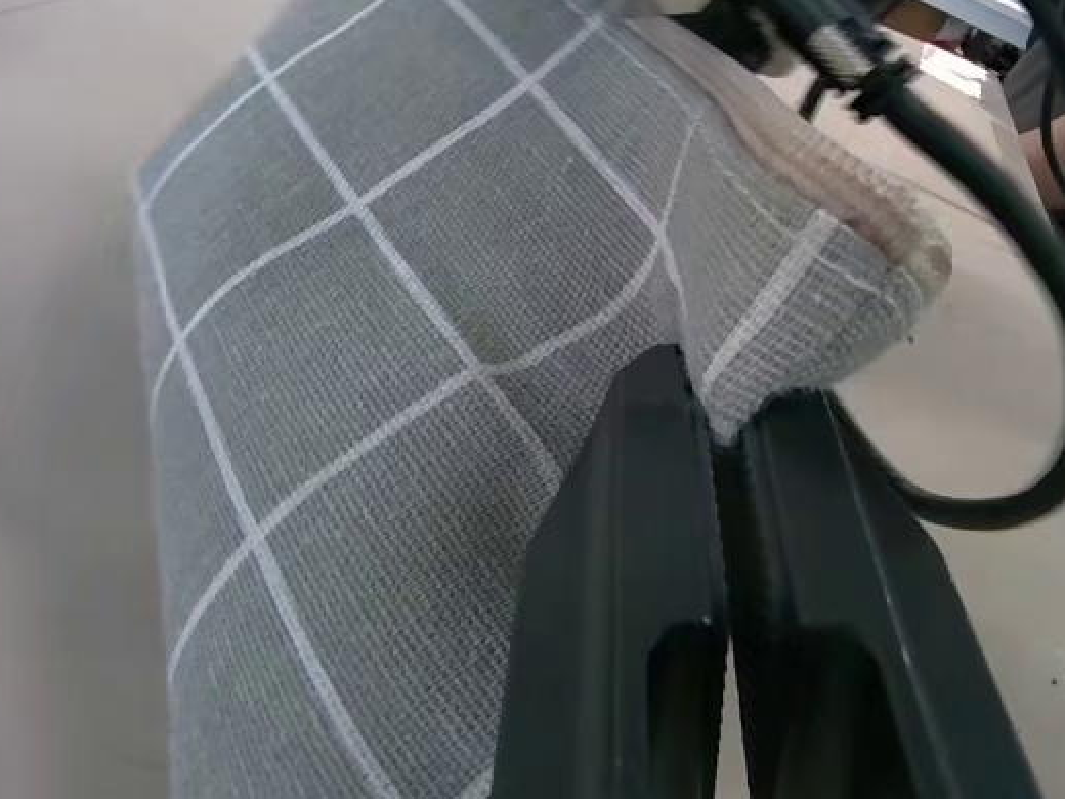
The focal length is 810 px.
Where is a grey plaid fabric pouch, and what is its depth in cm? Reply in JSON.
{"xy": [457, 193], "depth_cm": 12.5}
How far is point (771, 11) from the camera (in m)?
0.098
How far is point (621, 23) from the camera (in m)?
0.123
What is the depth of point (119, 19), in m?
0.268
